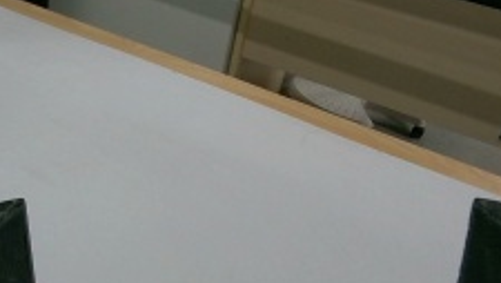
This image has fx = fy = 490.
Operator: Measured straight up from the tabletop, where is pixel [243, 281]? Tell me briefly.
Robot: It's 0mm up.
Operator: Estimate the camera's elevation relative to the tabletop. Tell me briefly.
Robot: The camera is at 160mm.
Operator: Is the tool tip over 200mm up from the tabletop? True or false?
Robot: False.
